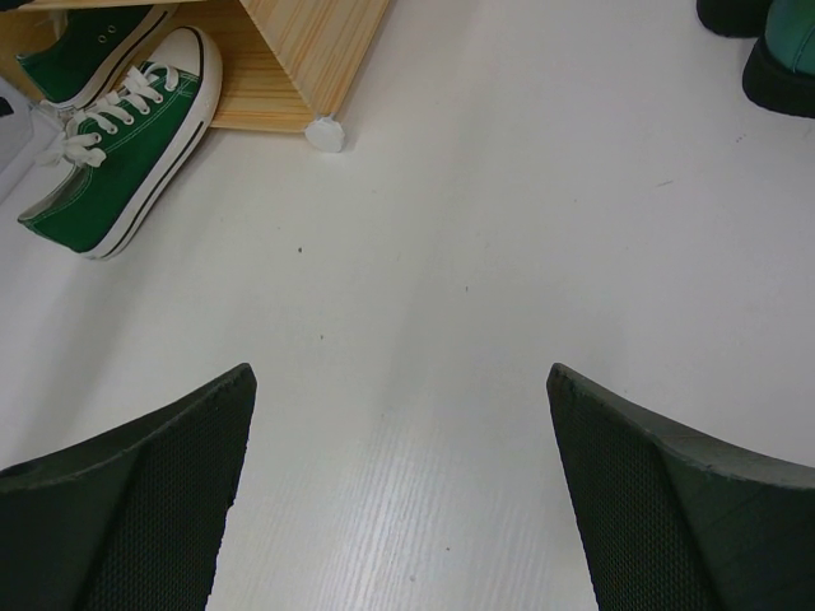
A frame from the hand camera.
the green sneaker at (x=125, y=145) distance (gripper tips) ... 0.449m
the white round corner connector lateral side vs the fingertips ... left
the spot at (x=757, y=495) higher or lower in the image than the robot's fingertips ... lower
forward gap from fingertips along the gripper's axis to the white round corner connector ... 0.330m
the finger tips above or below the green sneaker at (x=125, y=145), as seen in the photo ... below
